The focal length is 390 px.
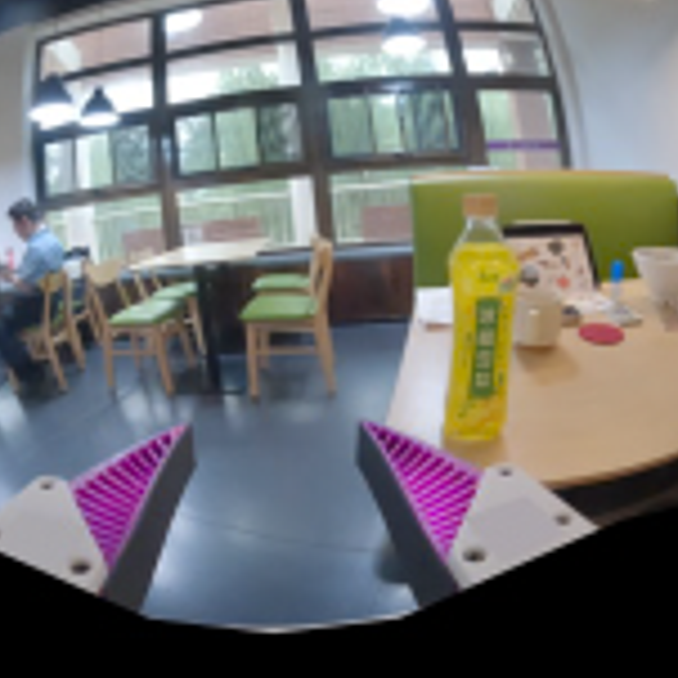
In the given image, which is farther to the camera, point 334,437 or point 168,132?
point 168,132

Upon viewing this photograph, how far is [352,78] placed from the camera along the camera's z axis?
277.6 cm

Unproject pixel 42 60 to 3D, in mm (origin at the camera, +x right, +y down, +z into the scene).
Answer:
(-2668, -2494, 2103)

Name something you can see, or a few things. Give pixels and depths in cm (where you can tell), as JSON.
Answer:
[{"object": "tall yellow bottle", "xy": [478, 334], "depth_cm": 33.3}, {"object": "white cup", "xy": [666, 280]}, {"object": "round wooden table", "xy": [626, 415]}]

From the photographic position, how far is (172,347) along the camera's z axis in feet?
9.61

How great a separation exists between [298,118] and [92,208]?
2.10 meters

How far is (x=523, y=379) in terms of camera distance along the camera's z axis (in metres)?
0.47

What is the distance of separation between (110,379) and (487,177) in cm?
239.5

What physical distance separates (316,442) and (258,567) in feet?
2.51

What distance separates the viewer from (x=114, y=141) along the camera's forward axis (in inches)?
110.42

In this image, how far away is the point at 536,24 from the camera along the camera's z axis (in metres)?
2.33

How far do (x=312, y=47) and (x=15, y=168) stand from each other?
2816 millimetres

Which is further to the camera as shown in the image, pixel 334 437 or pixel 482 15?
pixel 482 15

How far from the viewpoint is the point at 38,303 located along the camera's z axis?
1924 millimetres

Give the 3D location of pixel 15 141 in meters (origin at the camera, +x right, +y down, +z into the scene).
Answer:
(-2.684, -1.576, 2.122)

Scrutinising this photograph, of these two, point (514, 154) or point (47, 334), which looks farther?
point (514, 154)

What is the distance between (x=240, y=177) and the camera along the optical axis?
3109mm

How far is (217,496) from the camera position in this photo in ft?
4.74
